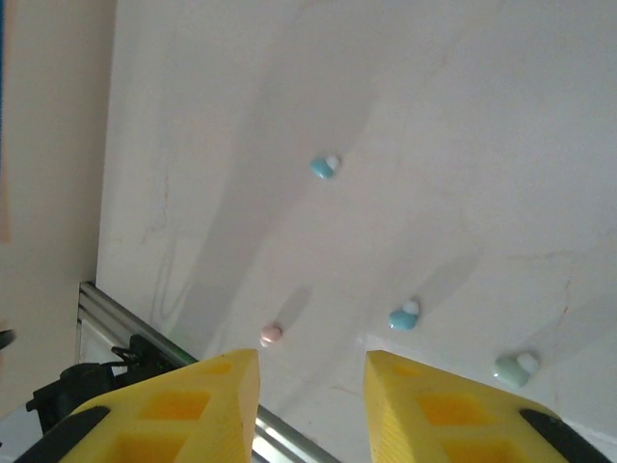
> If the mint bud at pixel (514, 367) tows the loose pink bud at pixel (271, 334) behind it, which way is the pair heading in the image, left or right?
Right
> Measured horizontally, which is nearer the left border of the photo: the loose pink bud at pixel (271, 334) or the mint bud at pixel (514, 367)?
The loose pink bud
